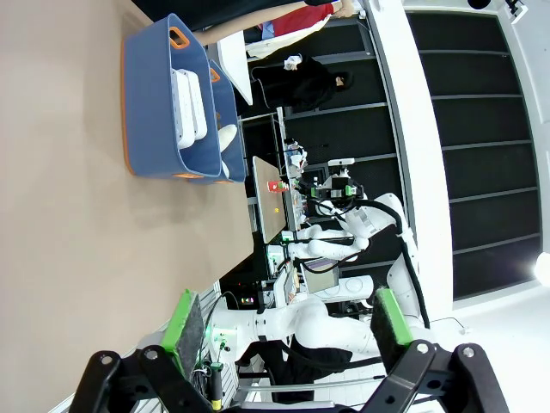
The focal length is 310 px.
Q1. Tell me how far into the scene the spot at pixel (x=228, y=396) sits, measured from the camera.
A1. Approx. 1.00 metres.

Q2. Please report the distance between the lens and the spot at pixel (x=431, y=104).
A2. Approx. 4.01 metres.

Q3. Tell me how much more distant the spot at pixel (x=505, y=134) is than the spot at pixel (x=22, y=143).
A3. Approx. 3.60 metres.

